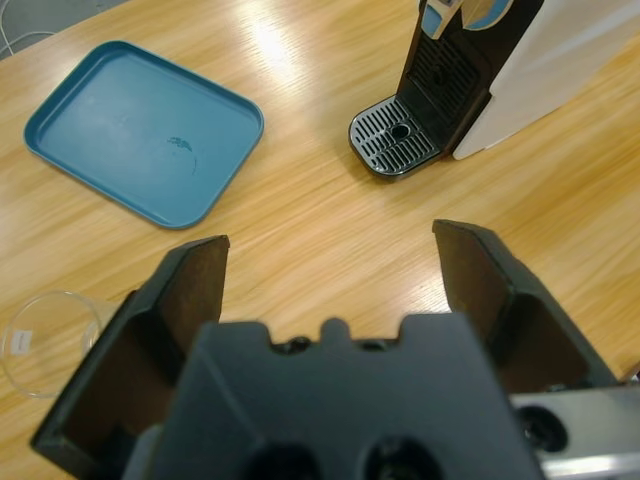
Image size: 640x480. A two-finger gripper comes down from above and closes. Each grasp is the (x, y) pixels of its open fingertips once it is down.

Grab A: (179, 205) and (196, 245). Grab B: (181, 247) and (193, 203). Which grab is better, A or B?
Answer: A

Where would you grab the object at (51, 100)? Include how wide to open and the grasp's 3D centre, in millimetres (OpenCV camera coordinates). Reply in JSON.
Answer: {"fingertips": [[181, 83], [195, 67]], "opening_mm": 28, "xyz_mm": [-163, -216, 348]}

